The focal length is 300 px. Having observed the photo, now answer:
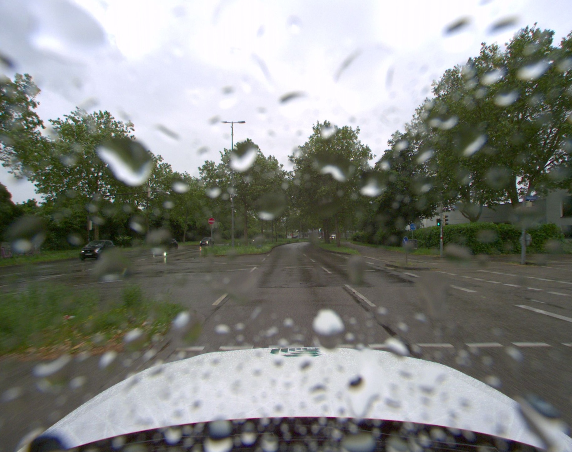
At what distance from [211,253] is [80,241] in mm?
25862

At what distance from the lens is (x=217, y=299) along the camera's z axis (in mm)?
7323

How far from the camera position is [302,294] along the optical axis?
25.6 ft

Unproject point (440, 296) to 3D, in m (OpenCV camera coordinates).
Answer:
(3.90, 1.75, 7.54)

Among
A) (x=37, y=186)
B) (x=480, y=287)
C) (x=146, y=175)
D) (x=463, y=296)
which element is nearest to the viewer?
(x=463, y=296)

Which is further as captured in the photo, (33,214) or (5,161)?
(33,214)

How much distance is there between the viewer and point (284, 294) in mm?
7746

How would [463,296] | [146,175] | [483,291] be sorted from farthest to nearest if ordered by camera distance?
[146,175] > [483,291] > [463,296]

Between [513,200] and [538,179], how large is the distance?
90.7 inches

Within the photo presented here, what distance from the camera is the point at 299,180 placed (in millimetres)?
33133

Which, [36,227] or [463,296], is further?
[36,227]

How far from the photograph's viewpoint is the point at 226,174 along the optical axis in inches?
1466

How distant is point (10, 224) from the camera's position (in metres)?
25.8

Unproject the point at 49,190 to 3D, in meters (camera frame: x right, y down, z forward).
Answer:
(-20.25, -2.95, 26.54)

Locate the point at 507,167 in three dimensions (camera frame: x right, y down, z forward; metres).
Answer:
(18.15, -4.74, 24.59)

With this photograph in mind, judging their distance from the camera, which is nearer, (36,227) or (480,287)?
(480,287)

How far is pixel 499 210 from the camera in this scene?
4293 cm

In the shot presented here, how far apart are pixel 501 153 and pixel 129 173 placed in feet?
109

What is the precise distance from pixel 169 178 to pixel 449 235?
113ft

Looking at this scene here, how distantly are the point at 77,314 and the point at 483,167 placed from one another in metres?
28.1

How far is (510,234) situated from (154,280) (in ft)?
83.8

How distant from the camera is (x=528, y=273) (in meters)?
11.9

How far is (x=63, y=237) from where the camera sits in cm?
3834
